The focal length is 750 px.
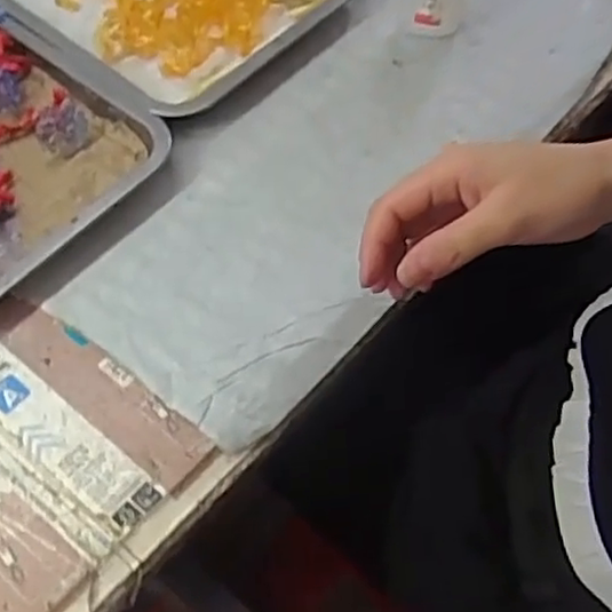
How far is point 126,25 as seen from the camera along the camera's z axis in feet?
1.849

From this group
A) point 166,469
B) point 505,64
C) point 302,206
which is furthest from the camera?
point 505,64

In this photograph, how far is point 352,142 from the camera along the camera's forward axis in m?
0.545

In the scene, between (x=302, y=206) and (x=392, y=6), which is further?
(x=392, y=6)

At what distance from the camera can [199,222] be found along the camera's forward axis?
19.32 inches

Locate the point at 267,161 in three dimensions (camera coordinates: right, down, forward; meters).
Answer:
(-0.029, -0.096, 0.530)

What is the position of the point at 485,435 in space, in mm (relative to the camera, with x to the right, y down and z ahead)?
(125, 94, 535)

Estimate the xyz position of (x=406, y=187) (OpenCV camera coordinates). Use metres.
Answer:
(0.046, -0.054, 0.372)

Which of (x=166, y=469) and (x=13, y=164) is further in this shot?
(x=13, y=164)

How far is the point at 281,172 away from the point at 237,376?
0.165 metres

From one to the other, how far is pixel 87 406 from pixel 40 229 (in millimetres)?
141

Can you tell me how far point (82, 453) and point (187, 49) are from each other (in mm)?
320

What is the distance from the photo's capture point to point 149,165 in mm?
492

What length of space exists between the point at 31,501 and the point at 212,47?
37.4 centimetres

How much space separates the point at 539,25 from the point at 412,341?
26.1cm

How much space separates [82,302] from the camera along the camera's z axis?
453 mm

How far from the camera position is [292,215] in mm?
500

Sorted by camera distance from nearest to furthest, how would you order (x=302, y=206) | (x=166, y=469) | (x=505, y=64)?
(x=166, y=469) → (x=302, y=206) → (x=505, y=64)

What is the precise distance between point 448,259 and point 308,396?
0.122 metres

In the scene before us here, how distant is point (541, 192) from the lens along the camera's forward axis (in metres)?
0.357

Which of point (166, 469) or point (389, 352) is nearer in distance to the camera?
point (166, 469)

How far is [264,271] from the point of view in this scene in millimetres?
471

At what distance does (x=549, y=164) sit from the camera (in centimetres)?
36.6
